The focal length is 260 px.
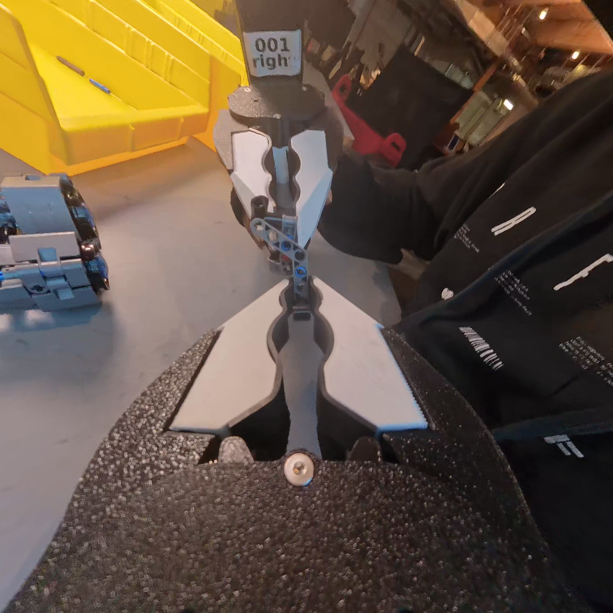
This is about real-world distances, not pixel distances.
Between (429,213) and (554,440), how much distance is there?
0.278 m

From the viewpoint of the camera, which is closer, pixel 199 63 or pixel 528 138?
pixel 528 138

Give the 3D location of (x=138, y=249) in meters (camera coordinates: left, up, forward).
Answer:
(0.136, 0.046, 0.208)

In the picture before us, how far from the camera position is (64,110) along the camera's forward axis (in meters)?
0.265

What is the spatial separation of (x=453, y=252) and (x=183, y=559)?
30.9 centimetres

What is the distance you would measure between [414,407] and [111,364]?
0.165m

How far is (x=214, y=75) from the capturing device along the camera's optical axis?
0.302 meters

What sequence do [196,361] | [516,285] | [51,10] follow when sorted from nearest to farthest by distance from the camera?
1. [196,361]
2. [516,285]
3. [51,10]

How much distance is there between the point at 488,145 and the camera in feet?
0.979

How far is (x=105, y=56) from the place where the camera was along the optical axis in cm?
30.3

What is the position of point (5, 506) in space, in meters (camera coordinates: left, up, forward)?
(0.121, -0.080, 0.103)

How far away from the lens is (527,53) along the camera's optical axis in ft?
13.927

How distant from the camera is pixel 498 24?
4128 millimetres

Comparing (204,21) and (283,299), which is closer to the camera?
(283,299)

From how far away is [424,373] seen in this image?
0.079 meters

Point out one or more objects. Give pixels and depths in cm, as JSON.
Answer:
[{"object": "grey table", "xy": [160, 255], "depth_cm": 21.5}]

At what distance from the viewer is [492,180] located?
28.1cm
